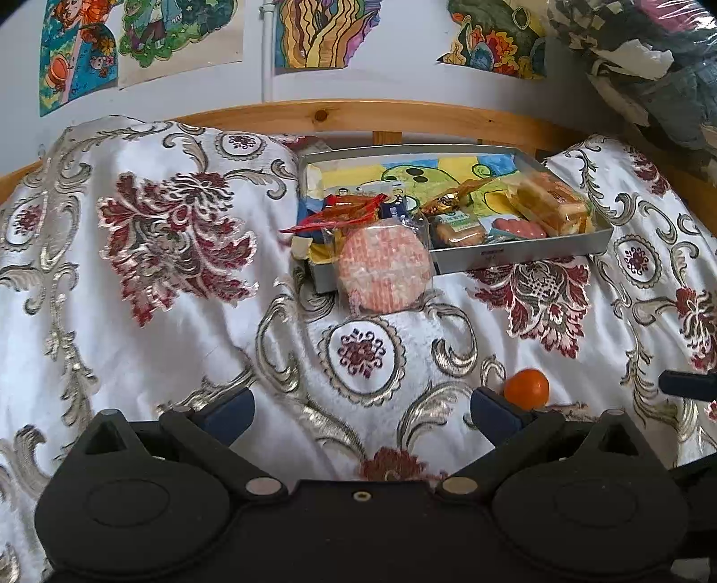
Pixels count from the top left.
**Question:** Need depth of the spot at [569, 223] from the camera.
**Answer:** The depth is 29.6 centimeters.

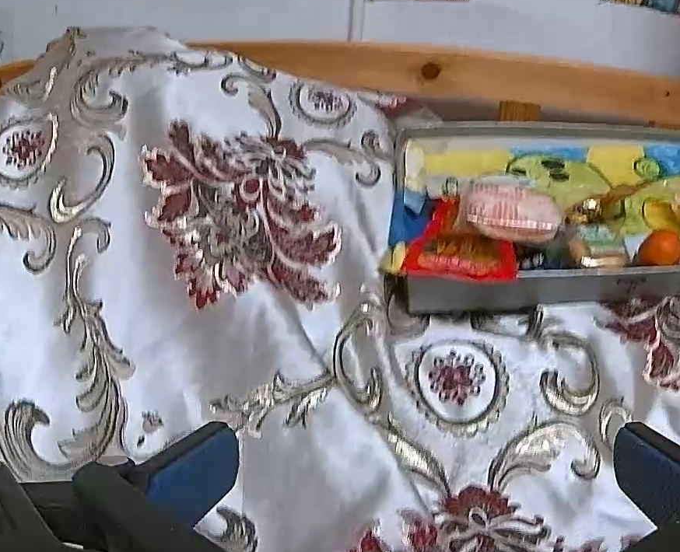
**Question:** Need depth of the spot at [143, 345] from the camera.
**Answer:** The depth is 32.8 centimeters.

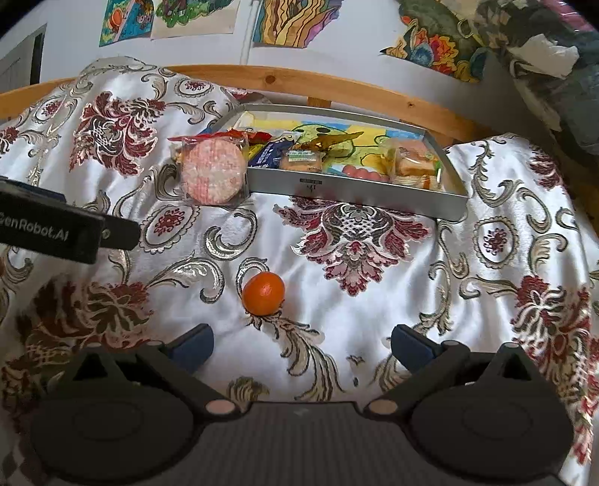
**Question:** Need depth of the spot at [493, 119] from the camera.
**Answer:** The depth is 46.9 centimeters.

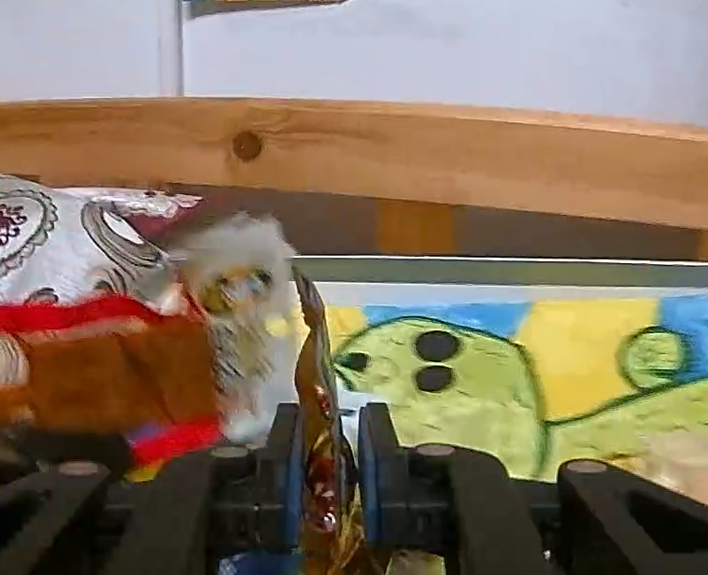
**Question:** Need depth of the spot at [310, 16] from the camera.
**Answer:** The depth is 44.5 centimeters.

